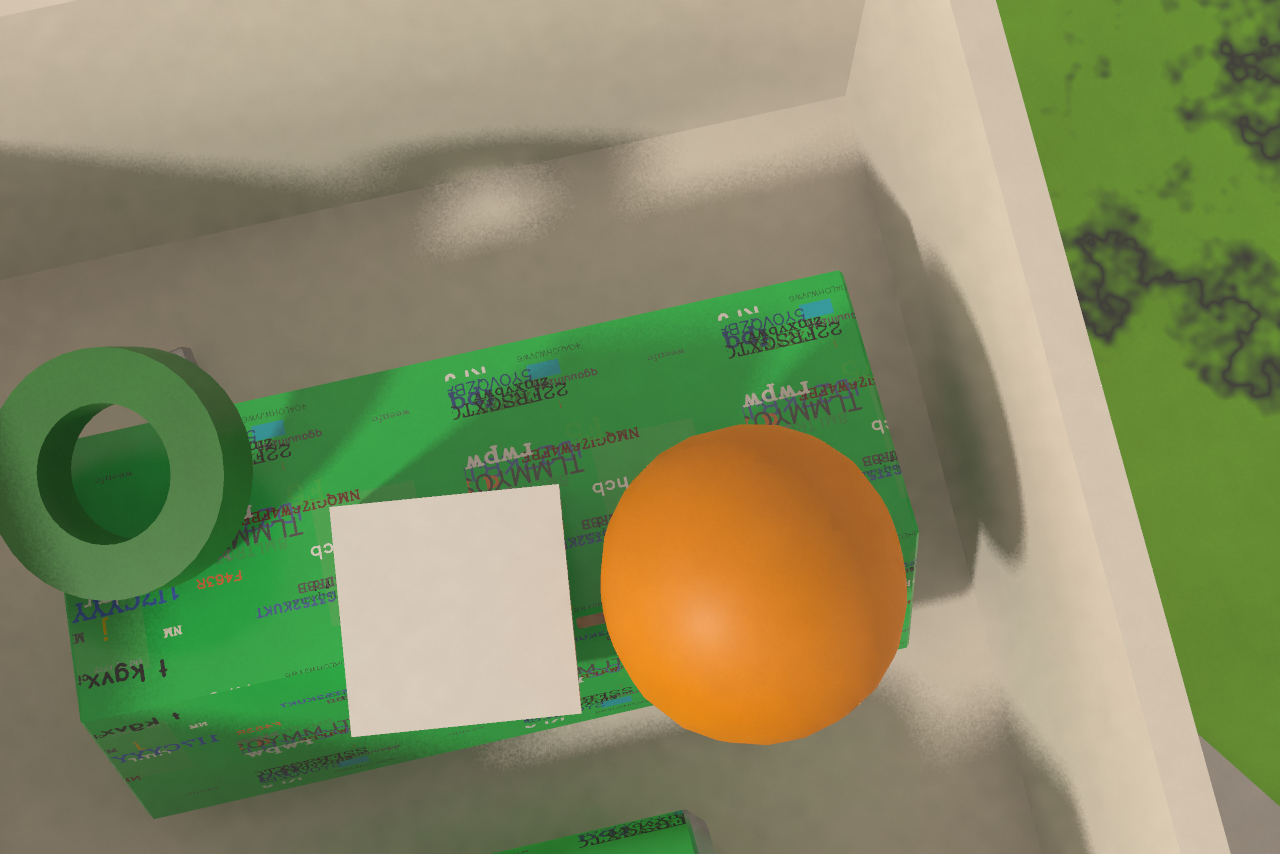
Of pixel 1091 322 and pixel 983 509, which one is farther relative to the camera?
pixel 1091 322

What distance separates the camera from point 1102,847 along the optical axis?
58.3 centimetres

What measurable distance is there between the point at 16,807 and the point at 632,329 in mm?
207

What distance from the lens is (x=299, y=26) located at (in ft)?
1.915

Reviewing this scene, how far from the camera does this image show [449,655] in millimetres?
556

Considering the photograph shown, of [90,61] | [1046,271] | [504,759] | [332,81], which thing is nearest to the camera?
[1046,271]

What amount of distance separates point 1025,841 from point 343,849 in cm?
17.6

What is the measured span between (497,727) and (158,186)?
0.534 feet

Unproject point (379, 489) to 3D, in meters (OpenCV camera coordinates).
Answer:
(-0.061, 0.015, 0.610)

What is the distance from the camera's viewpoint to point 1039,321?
528mm

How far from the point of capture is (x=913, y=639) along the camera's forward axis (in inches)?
26.82

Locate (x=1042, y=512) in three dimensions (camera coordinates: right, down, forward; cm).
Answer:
(8.8, 1.9, 56.6)

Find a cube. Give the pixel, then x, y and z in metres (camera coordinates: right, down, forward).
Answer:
(455, 610), at (-0.040, 0.039, 0.556)

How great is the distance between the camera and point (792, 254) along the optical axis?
0.705m

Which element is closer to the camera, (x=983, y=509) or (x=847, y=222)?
(x=983, y=509)

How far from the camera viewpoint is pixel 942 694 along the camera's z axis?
0.678 metres

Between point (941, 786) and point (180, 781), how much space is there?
0.195m

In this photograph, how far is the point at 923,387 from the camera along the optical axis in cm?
69.2
